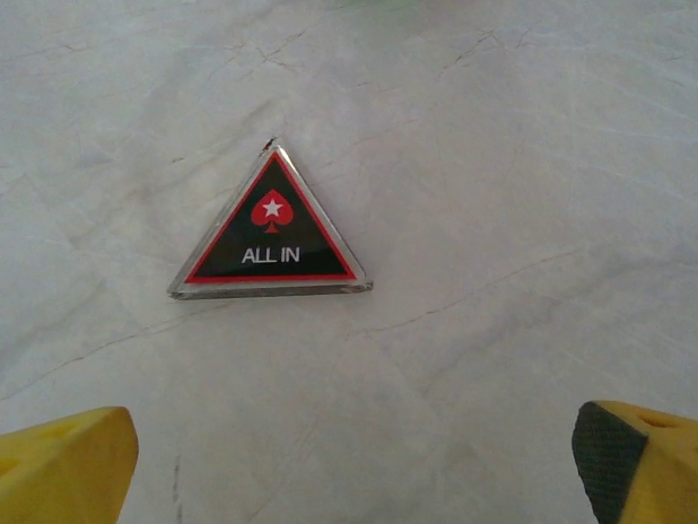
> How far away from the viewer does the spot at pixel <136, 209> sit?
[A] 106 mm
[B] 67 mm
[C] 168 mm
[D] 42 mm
[C]
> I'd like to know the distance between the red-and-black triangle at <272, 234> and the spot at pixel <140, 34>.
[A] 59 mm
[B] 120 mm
[B]
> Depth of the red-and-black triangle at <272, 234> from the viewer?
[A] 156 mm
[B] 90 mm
[A]
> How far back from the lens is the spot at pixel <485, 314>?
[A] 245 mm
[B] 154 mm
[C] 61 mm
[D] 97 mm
[B]
